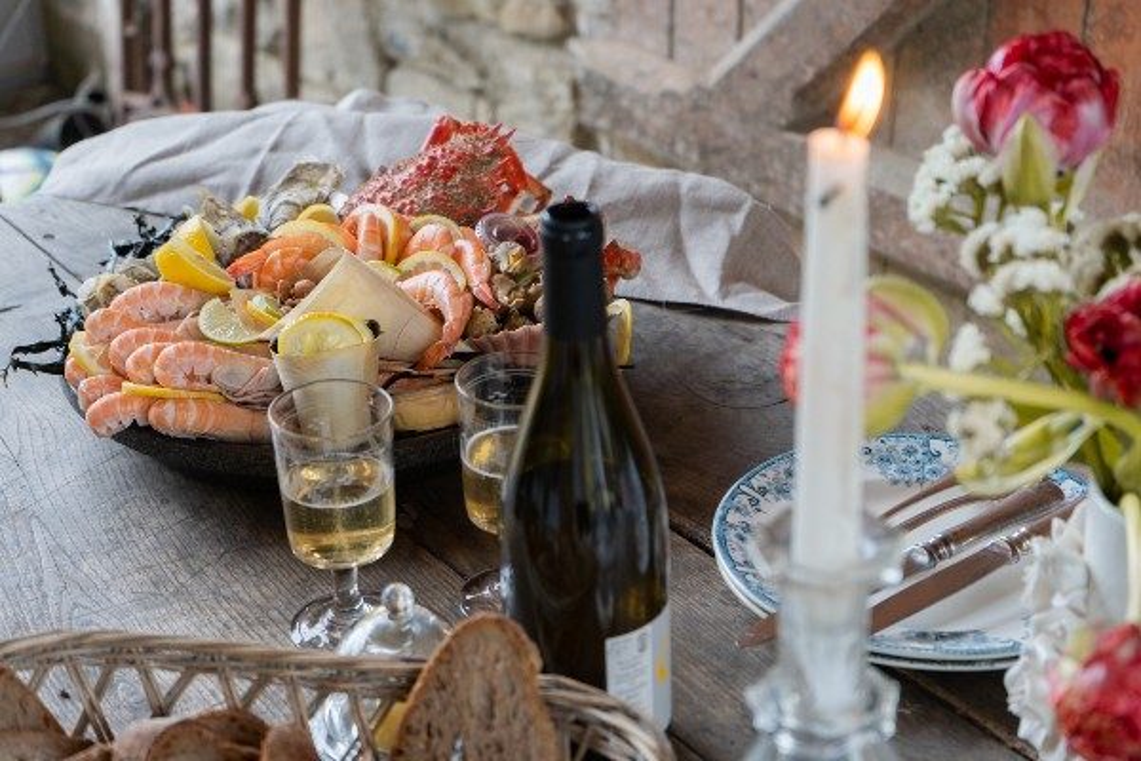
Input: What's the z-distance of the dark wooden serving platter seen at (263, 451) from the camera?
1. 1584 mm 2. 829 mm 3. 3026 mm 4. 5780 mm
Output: 1
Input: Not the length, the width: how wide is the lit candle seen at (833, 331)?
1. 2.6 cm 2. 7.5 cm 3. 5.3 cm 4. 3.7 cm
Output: 1
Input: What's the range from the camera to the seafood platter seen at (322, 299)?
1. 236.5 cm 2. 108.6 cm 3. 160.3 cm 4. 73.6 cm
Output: 3
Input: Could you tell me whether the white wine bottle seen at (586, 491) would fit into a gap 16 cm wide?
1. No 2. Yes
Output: 2
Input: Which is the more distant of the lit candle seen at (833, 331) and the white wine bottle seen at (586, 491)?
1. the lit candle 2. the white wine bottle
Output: 2
